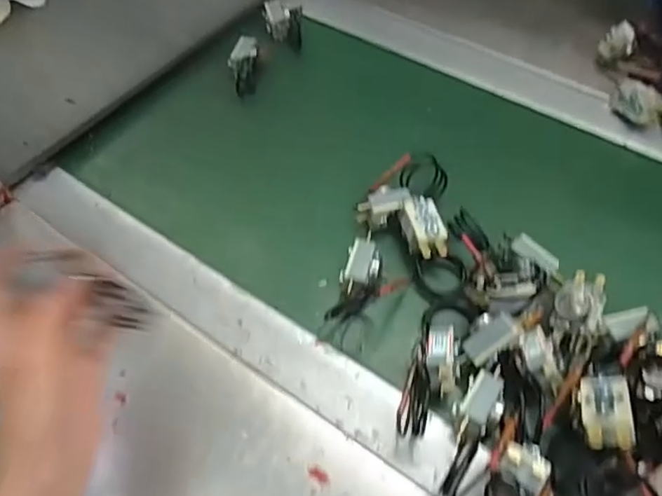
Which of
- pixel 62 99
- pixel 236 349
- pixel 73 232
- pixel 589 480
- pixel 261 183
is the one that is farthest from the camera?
pixel 261 183

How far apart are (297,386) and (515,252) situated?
202mm

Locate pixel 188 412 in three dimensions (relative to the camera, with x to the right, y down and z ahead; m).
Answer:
(-0.100, 0.116, 0.397)

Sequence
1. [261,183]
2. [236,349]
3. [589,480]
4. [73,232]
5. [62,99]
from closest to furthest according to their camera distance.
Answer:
[589,480], [236,349], [73,232], [62,99], [261,183]

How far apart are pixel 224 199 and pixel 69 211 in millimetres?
156

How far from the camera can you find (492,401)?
379 millimetres

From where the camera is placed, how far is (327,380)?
41.3 centimetres

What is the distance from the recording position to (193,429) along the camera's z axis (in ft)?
1.28

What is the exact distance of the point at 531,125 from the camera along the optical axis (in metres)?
0.62

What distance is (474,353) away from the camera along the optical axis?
39.9 centimetres

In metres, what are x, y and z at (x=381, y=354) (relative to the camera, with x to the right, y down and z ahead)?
(0.041, 0.087, 0.460)

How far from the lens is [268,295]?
23.33 inches

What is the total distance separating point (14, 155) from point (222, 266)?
215 mm

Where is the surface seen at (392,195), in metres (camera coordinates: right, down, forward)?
(0.053, -0.046, 0.486)

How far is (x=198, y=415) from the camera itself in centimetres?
39.6

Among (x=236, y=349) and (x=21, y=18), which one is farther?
(x=21, y=18)

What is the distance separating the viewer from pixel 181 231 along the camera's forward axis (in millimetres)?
564

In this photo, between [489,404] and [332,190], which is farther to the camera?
[332,190]

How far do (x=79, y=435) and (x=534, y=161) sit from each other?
52.4cm

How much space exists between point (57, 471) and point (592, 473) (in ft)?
1.05

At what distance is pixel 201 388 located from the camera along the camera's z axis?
0.41 m

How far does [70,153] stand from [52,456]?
0.35 metres

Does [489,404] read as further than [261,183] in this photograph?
No
